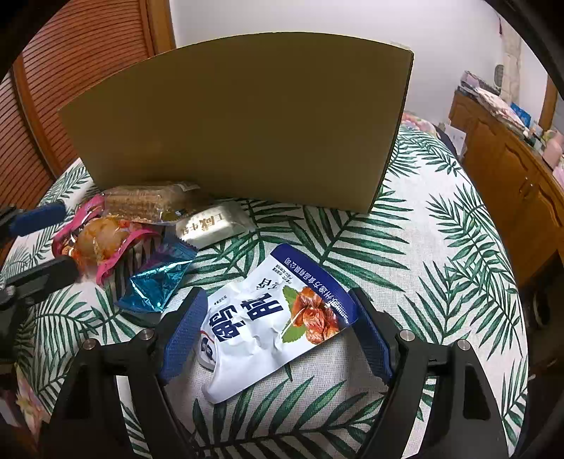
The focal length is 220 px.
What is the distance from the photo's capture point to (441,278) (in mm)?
121

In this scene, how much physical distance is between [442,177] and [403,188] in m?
0.077

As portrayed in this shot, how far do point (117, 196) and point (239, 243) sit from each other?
0.106 m

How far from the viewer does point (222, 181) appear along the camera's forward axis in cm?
16.1

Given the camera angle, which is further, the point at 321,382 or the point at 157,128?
the point at 157,128

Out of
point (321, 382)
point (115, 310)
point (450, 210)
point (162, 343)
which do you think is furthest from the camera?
point (450, 210)

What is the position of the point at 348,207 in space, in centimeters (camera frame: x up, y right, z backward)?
(2.0, 5.5, -15.8)

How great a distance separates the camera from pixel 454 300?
109 millimetres

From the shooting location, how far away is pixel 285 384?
0.092 meters

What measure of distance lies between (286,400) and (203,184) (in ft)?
0.534

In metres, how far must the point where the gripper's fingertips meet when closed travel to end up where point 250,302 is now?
0.026

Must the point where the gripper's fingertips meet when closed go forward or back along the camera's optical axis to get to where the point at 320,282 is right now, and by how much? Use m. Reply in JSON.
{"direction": "back", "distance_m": 0.021}

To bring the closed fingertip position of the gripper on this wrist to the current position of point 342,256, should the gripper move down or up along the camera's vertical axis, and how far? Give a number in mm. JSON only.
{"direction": "up", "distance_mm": 21}

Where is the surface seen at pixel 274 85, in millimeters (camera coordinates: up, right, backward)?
(78, -1, -95)

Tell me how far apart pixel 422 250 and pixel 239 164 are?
0.149m

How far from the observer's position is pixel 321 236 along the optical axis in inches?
5.89

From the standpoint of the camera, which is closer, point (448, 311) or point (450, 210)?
point (448, 311)

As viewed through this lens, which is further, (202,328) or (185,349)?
(202,328)

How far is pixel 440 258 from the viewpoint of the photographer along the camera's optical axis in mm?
131

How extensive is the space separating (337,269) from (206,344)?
0.297ft

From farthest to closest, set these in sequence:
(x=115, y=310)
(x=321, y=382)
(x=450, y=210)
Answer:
(x=450, y=210) > (x=115, y=310) > (x=321, y=382)

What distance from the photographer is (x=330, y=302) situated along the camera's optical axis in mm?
99

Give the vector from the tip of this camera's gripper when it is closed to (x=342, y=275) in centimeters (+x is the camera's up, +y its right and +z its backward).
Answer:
(1.0, 4.1, -0.1)

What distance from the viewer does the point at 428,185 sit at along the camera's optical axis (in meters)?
0.184

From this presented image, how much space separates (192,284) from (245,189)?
3.19 inches

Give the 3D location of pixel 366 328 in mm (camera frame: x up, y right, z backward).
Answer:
(-43, 41, -85)

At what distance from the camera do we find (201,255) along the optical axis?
14.3cm
